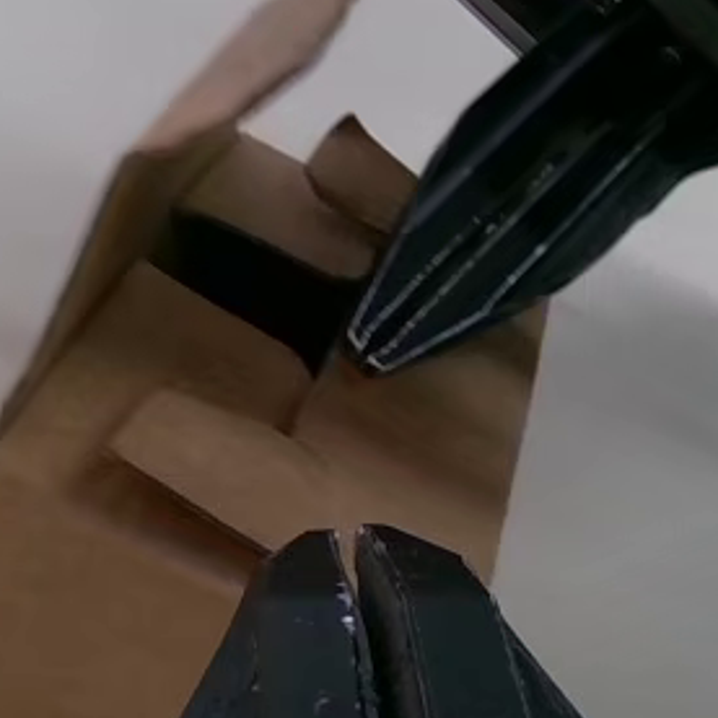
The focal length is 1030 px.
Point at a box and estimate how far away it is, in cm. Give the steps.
Location: (185, 428)
Edges: (62, 294), (503, 506)
Size in pixels = √((503 − 62)² + (506 − 294)²) = 489 px
Physical size ≈ 6.8 cm
Depth = focal length × physical size / size in pixels = 1030 × 6.8 / 489 = 14.3 cm
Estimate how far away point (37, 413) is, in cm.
13.4
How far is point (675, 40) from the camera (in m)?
0.15
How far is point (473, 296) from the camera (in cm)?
14.3
